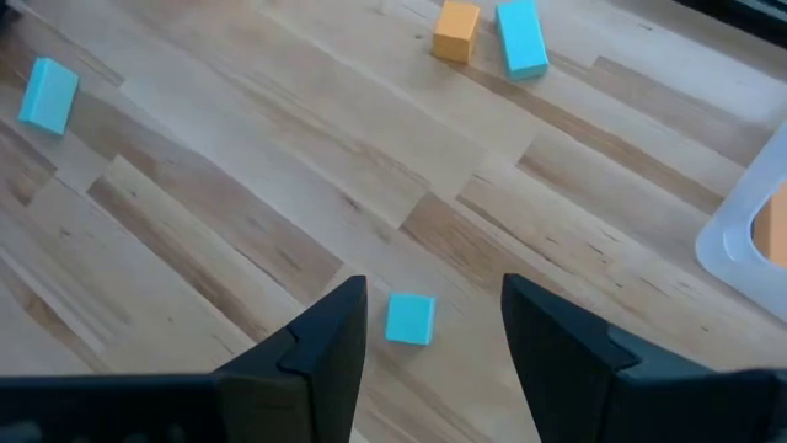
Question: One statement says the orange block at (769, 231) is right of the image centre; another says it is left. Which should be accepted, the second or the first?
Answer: the first

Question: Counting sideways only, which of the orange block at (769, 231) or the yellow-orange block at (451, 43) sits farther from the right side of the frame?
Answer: the yellow-orange block

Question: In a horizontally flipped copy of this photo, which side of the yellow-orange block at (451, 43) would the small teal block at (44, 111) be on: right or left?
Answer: right

